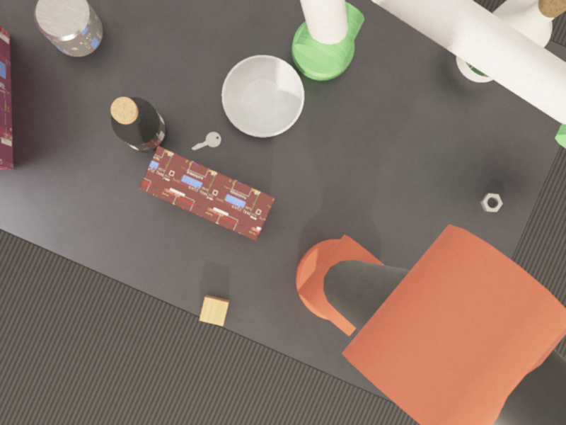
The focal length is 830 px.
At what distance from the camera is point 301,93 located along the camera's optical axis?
1.19 m

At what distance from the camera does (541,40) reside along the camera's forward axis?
3.375 feet

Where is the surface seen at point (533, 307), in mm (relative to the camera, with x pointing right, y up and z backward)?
(130, -50, -431)

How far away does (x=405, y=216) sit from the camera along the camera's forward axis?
122.6 centimetres

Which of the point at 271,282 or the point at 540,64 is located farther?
the point at 271,282

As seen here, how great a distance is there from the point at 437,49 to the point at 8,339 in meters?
1.18

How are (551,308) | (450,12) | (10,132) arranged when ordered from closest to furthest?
(551,308) < (450,12) < (10,132)

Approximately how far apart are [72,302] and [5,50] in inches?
31.99

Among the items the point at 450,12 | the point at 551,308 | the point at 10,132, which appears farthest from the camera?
the point at 10,132

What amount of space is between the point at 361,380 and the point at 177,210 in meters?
0.37

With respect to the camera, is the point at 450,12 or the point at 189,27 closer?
the point at 450,12

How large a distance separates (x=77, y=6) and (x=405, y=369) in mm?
830

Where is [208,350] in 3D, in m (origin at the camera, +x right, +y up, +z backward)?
(-0.169, -0.313, -1.875)

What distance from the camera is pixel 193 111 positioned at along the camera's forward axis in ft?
3.99

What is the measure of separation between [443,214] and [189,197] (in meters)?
0.42

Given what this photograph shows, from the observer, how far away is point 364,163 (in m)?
1.23

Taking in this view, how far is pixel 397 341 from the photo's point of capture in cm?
44.1

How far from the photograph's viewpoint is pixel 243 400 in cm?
187.6

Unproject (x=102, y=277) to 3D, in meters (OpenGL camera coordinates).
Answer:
(-0.408, -0.146, -1.869)

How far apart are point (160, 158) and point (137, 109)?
2.58 inches

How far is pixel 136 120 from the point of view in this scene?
3.312 feet

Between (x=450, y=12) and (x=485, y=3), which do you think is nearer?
(x=450, y=12)

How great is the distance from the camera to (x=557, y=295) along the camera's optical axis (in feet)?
6.27
